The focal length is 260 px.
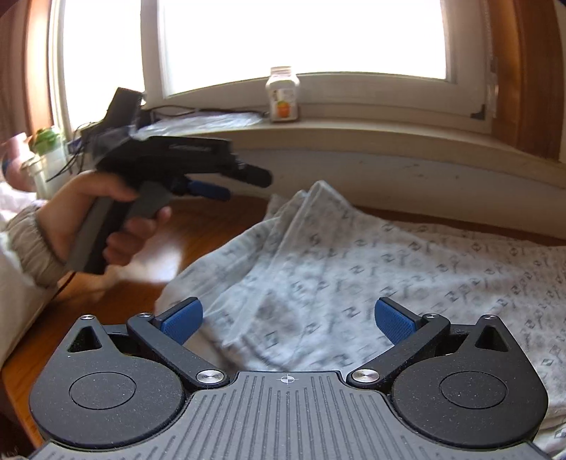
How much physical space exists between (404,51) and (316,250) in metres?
0.380

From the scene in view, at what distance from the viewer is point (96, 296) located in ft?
0.740

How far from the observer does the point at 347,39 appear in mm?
353

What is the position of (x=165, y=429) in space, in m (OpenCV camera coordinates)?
(-0.024, 0.037, 0.038)

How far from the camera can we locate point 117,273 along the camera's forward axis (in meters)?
0.258

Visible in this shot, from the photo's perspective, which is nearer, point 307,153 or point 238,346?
point 238,346

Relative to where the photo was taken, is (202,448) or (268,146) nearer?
(202,448)

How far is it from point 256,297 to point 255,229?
87mm

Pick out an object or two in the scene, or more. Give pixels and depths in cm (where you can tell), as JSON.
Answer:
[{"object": "window sill", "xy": [354, 136]}, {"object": "wooden table", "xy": [198, 226], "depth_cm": 32.1}, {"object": "patterned grey garment", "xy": [354, 269], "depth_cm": 21.3}]

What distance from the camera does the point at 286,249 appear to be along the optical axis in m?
0.237

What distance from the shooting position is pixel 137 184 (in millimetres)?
207

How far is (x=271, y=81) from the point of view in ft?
1.085

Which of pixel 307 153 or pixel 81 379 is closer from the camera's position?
pixel 81 379

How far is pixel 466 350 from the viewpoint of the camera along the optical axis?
59 millimetres

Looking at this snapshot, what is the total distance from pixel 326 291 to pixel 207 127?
0.300m

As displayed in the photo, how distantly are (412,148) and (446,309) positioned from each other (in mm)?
190

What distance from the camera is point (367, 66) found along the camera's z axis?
0.366 m

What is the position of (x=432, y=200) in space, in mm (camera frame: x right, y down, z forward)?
(197, -56, 321)
